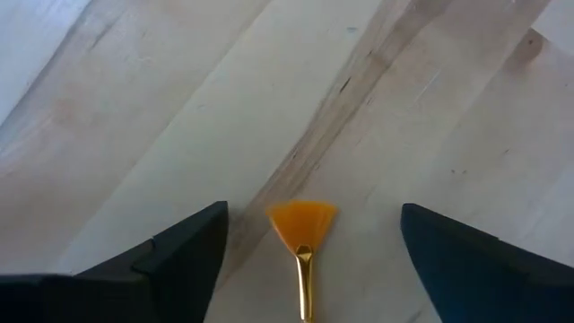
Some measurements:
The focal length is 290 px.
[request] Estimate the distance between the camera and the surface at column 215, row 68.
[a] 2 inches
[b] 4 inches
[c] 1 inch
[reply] [b] 4 inches
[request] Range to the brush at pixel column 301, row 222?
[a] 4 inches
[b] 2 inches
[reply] [a] 4 inches
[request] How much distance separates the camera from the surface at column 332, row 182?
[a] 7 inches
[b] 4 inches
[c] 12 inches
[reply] [b] 4 inches
